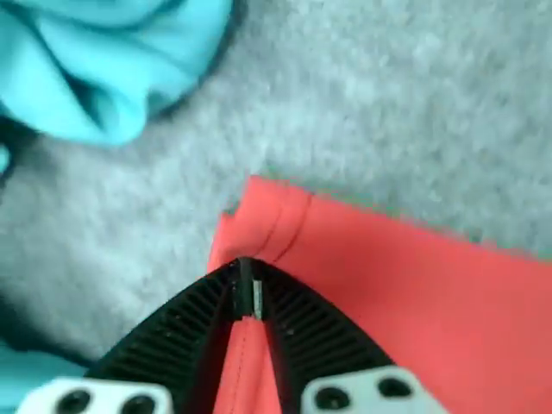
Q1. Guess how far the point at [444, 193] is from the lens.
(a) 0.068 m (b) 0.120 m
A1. b

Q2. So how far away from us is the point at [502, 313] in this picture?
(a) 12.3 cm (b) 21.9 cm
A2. a

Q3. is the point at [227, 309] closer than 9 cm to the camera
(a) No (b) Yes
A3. a

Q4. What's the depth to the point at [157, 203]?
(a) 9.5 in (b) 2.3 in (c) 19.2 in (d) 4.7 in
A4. d

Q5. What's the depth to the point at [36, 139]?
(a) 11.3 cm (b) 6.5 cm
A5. a

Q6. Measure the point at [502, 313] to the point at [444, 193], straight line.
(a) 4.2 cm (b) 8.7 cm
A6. a

